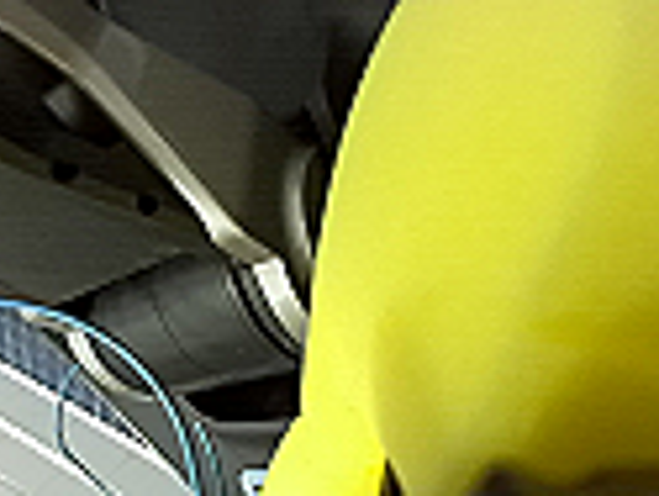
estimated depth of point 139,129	185mm
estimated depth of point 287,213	210mm
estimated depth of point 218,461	402mm
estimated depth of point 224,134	204mm
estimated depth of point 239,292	216mm
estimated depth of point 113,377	292mm
